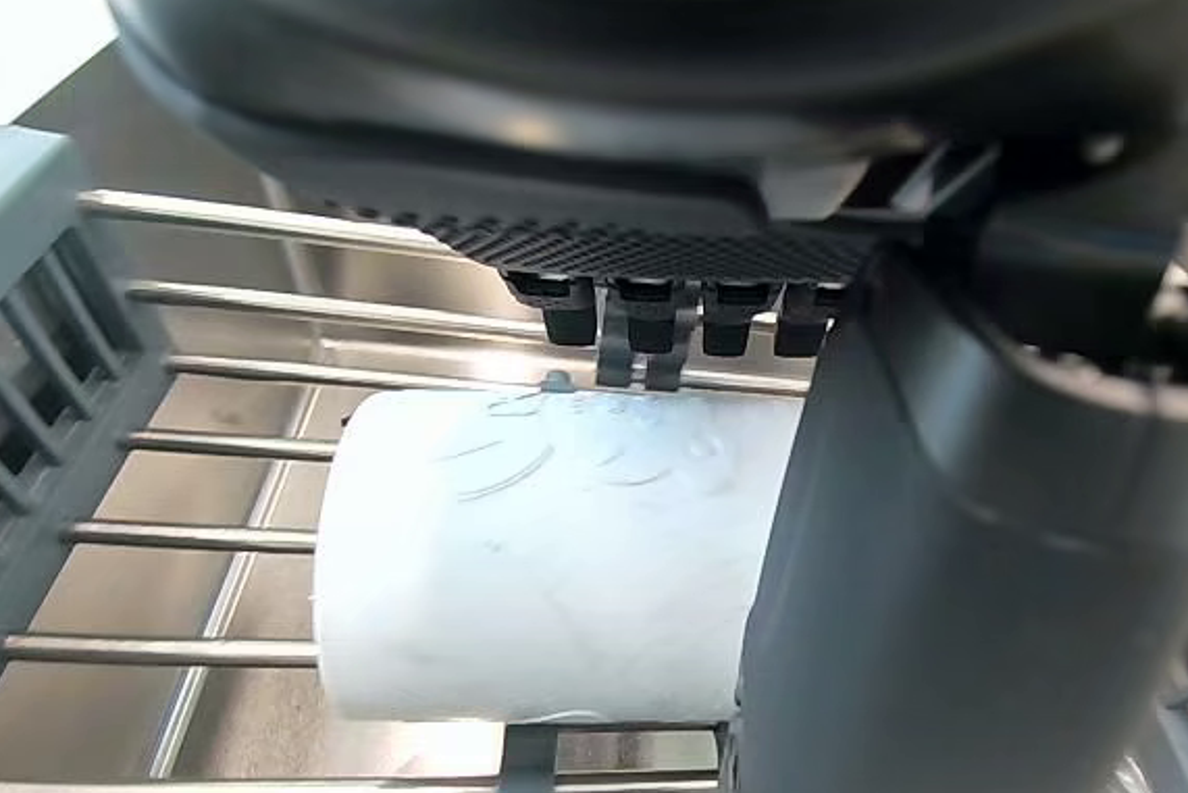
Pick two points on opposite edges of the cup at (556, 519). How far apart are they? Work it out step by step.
Real size: about 6.8 cm
Endpoints: (554, 721), (558, 392)
Apparent size = sqrt((558 - 554)^2 + (721 - 392)^2) = 329 px
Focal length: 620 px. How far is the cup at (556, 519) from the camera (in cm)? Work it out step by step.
Depth = focal length * real size / apparent size = 620 * 6.8 / 329 = 12.8 cm
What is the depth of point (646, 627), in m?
0.12
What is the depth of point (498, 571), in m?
0.12
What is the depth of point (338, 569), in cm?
11.9
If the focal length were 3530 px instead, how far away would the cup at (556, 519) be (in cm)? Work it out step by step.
Depth = focal length * real size / apparent size = 3530 * 6.8 / 329 = 73.0 cm
